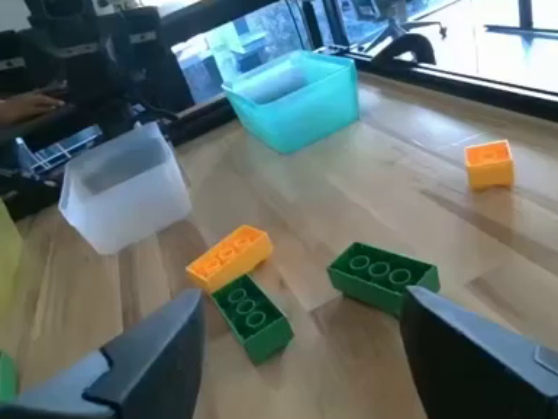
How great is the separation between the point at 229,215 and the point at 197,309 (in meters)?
0.38

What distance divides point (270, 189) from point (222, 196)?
0.06 m

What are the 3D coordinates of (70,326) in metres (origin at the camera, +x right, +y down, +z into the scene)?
(-0.181, 0.102, 0.396)

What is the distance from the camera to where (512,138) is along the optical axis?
420 mm

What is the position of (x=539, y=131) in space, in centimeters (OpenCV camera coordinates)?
(22.6, -6.7, 41.5)

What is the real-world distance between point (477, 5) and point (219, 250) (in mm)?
4026

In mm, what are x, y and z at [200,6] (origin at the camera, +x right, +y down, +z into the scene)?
(-175, -450, 1050)

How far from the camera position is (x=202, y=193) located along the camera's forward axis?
541 mm

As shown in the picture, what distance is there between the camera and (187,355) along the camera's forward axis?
0.284 ft

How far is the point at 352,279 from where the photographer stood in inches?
11.83

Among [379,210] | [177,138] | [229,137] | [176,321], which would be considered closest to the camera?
[176,321]

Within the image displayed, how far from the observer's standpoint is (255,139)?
0.63 m

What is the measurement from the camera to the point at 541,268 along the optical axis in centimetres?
28.5

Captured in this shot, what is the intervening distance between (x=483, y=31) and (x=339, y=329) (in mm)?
3955

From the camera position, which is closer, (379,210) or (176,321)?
(176,321)

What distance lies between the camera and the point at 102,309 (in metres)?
0.40

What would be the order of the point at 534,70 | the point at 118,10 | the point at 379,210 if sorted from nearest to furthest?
the point at 379,210 < the point at 118,10 < the point at 534,70

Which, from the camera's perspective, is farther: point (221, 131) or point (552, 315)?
point (221, 131)

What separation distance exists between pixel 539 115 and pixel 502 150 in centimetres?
11.0

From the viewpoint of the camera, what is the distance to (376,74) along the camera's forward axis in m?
0.69

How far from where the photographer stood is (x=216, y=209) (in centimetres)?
49.6

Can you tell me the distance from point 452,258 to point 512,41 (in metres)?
3.50

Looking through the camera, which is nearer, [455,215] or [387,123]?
[455,215]
